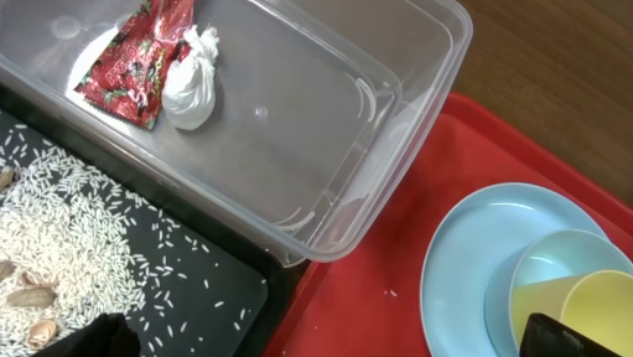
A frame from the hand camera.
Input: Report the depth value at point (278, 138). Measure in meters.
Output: 0.314 meters
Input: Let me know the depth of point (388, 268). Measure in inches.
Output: 11.8 inches
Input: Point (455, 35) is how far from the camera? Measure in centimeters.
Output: 25.5 centimeters
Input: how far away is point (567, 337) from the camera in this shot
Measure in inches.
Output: 3.0 inches
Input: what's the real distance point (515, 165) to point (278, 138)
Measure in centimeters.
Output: 20.8 centimeters
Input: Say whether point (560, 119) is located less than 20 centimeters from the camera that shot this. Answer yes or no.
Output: no
